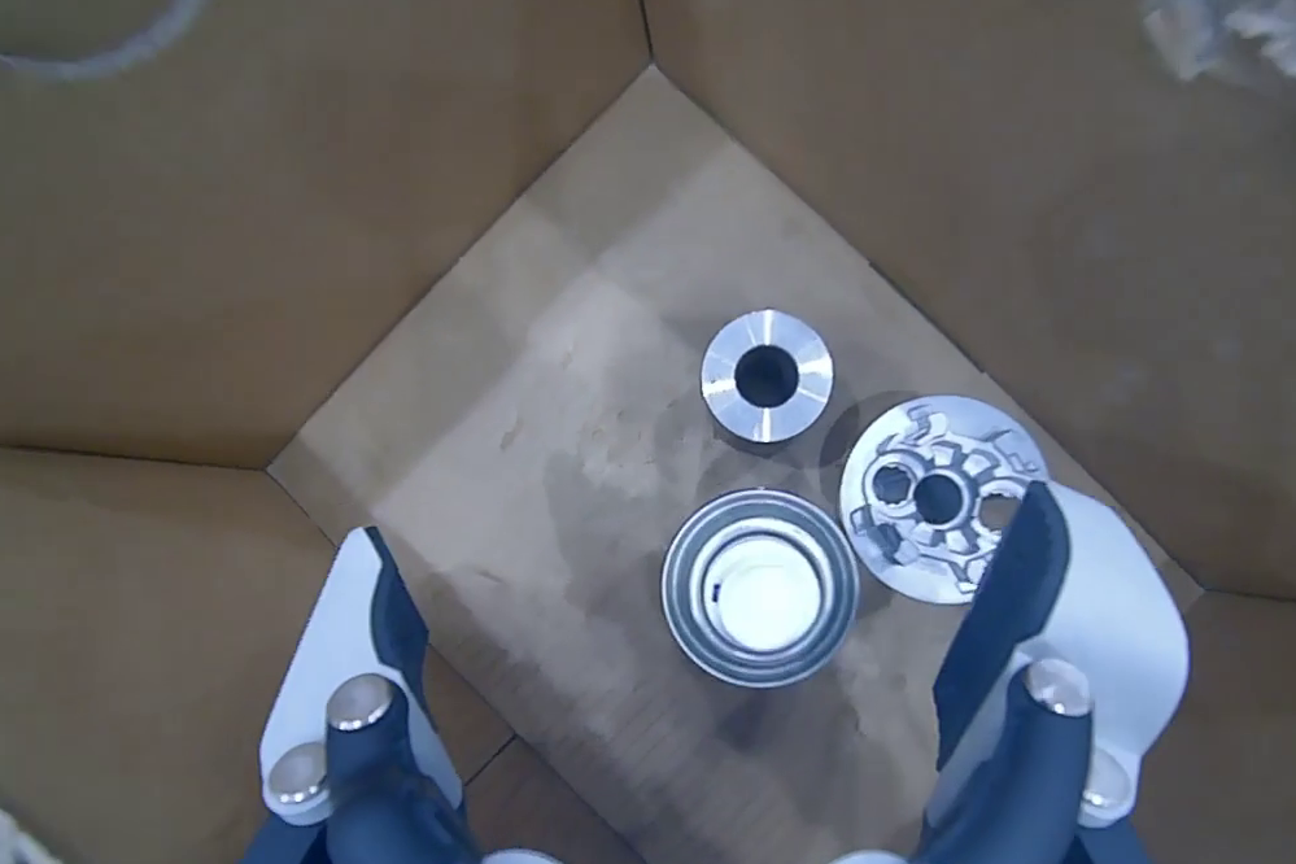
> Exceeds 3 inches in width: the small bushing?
nope
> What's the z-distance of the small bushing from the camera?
Looks like 7.6 inches.
